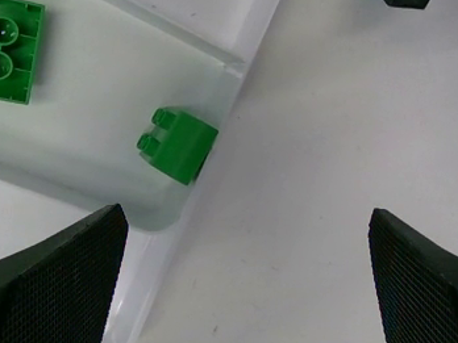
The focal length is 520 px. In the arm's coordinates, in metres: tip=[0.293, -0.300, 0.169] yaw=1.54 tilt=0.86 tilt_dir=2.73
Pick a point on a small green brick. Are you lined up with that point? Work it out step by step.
Small green brick: pixel (178, 143)
Where the gripper would land, going straight down: (162, 166)
Error right in the picture ~ 0.008 m
Error up in the picture ~ 0.011 m
Picture right, in the arm's axes = (cos(yaw), sin(yaw)) = (cos(1.54), sin(1.54)) = (0.031, 1.000)
Picture up, in the arm's axes = (-sin(yaw), cos(yaw)) = (-1.000, 0.031)
Move = error right * picture right + error up * picture up = 0.008 * (0.031, 1.000) + 0.011 * (-1.000, 0.031) = (-0.011, 0.008) m
Target = tip + move = (0.293, -0.300) + (-0.011, 0.008) = (0.282, -0.292) m
Length of the move = sqrt((-0.011)**2 + 0.008**2) = 0.014 m
Lined up (within 0.02 m)? 0.014 < 0.02, so yes
